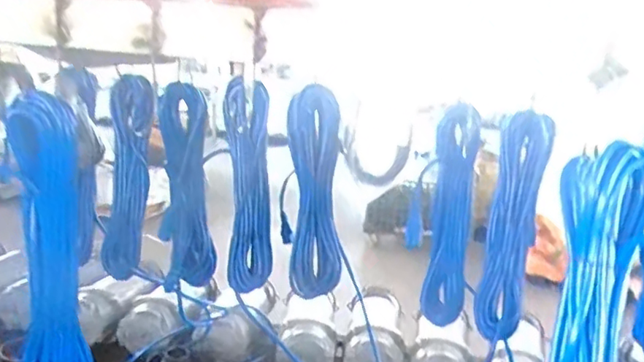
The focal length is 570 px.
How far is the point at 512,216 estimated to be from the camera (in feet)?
2.812

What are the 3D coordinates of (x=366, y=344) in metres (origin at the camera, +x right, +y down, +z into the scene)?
(0.089, 0.327, 1.144)

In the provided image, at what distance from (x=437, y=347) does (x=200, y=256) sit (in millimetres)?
515

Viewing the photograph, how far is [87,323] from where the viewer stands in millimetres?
1151

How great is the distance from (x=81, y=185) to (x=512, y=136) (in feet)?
2.087

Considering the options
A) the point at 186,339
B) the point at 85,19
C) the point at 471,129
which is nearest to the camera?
the point at 85,19

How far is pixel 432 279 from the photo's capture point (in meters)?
0.925

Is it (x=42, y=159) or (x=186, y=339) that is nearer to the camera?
(x=42, y=159)

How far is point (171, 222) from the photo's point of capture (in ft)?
3.123

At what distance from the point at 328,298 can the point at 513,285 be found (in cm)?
59.7

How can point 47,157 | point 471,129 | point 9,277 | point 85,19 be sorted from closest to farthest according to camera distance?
1. point 85,19
2. point 47,157
3. point 471,129
4. point 9,277

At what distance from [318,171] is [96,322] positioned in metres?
0.586

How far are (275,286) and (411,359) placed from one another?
0.414 m

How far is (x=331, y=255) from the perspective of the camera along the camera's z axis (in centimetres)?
94.9

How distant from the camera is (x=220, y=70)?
906 mm

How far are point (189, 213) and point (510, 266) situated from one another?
20.56 inches

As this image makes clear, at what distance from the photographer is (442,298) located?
92.2 cm

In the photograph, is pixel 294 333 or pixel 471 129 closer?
pixel 471 129

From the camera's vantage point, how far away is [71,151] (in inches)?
28.16

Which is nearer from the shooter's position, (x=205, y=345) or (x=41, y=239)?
(x=41, y=239)

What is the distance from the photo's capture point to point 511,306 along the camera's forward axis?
0.870 m

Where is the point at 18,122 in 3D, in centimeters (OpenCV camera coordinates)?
(-31.7, -6.1, 59.5)

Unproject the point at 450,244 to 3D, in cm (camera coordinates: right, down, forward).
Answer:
(20.4, 10.0, 90.7)
